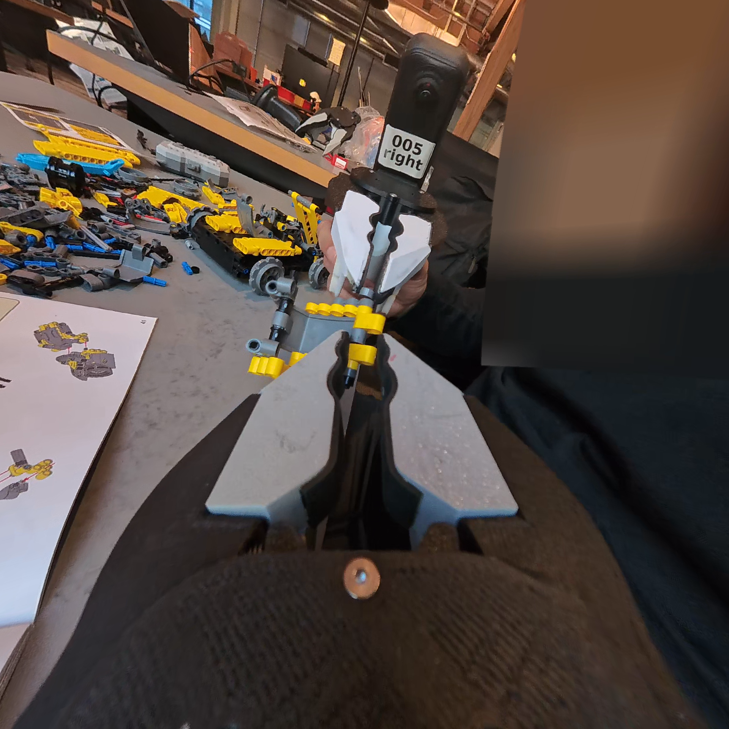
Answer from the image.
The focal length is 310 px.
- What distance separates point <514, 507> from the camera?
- Approx. 0.064 meters.
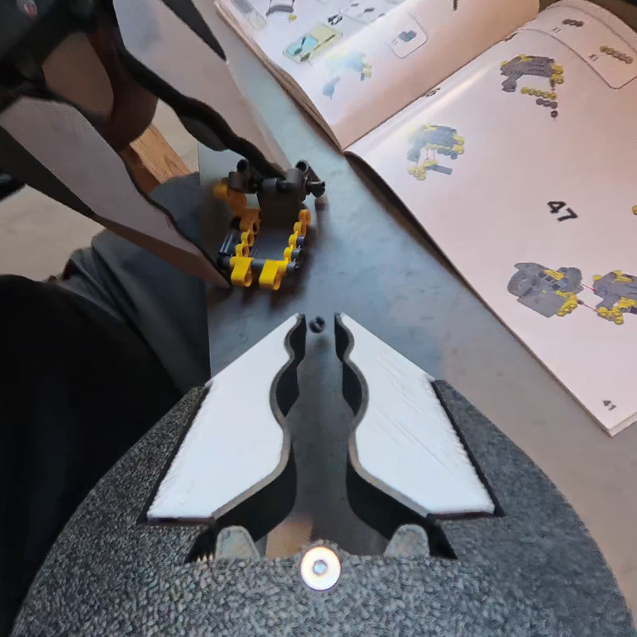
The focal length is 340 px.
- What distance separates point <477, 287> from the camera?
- Approx. 0.150 meters.
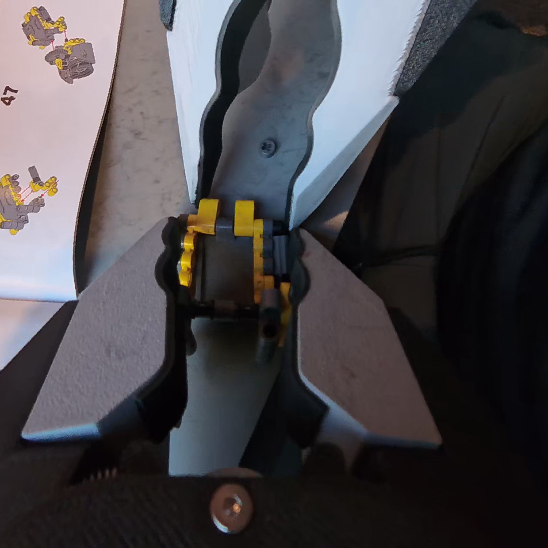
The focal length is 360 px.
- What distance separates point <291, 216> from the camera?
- Approx. 0.141 meters.
